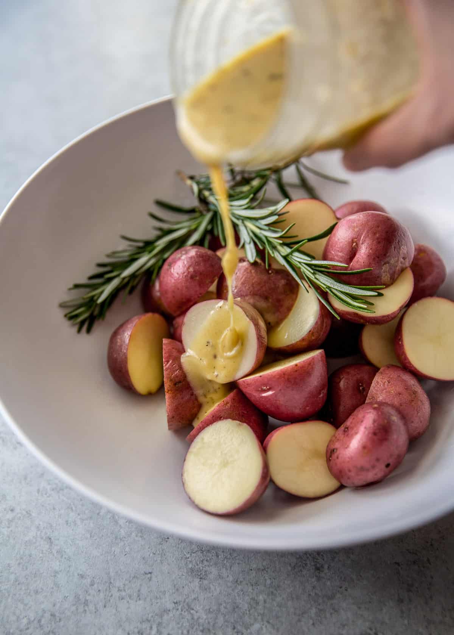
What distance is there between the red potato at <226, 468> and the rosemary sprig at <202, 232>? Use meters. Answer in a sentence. The direct distance between the red potato at <226, 468> and the rosemary sprig at <202, 232> works out to 0.148 m.
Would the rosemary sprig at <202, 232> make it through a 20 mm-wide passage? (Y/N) N
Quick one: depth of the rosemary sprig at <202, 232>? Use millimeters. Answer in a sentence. The range from the camera to the rosemary sprig at <202, 232> is 471 mm.
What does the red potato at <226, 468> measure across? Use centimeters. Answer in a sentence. Side to side, the width of the red potato at <226, 468> is about 4.5 cm.
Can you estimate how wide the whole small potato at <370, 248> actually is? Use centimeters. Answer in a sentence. To fit around the whole small potato at <370, 248>, the fingers should spread 4.3 cm.
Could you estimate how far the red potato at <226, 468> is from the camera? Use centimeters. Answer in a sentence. The distance between the lens and the red potato at <226, 468> is 38.5 cm.
